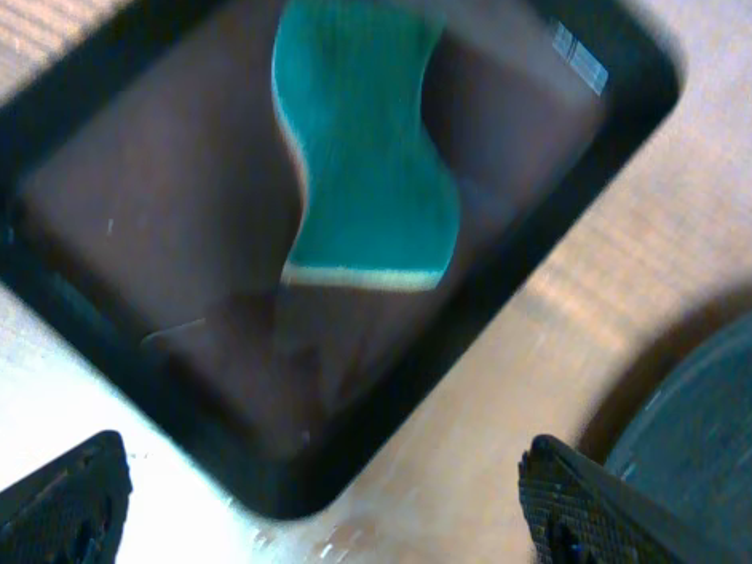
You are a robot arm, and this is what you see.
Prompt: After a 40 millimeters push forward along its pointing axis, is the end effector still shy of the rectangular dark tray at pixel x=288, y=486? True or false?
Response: True

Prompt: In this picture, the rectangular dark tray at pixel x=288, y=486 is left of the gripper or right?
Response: left

